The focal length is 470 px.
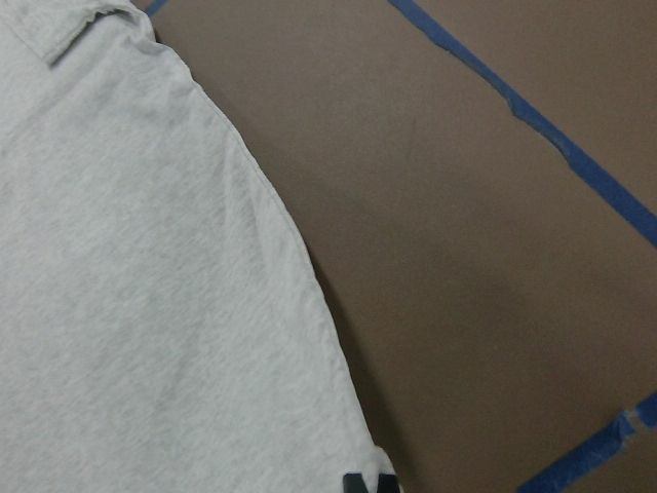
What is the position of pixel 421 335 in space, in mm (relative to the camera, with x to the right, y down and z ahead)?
(45, 44, 232)

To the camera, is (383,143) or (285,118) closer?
(383,143)

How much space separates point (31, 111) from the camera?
1.234 ft

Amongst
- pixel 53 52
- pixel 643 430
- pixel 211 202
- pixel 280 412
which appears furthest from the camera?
pixel 53 52

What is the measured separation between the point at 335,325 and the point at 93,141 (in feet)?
0.76

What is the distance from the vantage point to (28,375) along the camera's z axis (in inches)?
12.10

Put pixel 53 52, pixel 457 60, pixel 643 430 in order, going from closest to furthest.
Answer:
pixel 643 430, pixel 457 60, pixel 53 52

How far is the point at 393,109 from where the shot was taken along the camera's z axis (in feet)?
0.89

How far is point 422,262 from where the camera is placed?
0.24 metres

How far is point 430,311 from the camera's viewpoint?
23.3 centimetres

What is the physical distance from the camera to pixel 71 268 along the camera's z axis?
12.56 inches

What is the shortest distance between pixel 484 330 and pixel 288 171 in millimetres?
142

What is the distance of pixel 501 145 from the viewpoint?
0.802 ft

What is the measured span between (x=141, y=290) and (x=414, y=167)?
18.1cm

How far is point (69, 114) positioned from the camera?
0.36 m

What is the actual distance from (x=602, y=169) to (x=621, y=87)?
1.75 inches

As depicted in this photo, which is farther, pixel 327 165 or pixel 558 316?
pixel 327 165

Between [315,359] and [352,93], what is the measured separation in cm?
15.6

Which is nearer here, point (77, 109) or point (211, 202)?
point (211, 202)

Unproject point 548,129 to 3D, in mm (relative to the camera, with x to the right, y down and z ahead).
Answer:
(110, -58, 238)

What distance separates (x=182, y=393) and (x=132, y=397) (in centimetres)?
3.4

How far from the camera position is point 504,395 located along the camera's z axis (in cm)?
21.2

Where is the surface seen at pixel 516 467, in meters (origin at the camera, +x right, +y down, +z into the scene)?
(0.080, 0.096, 0.203)
